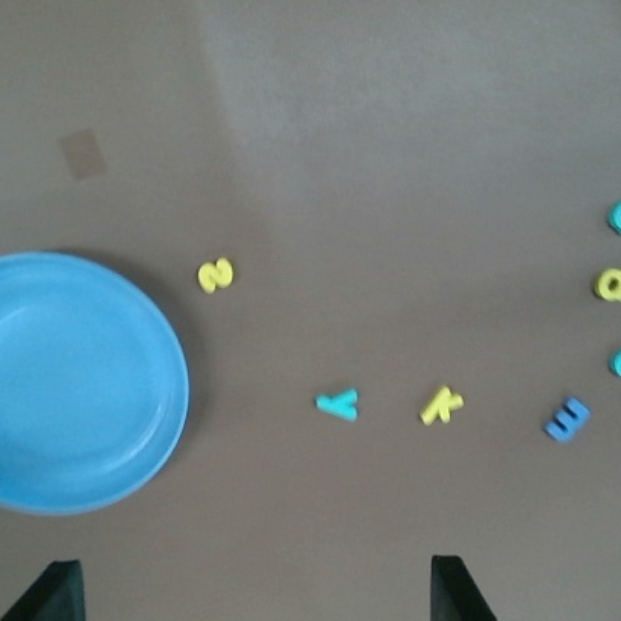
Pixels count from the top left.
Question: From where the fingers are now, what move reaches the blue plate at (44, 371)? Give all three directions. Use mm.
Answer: left: 178, up: 20, forward: 274

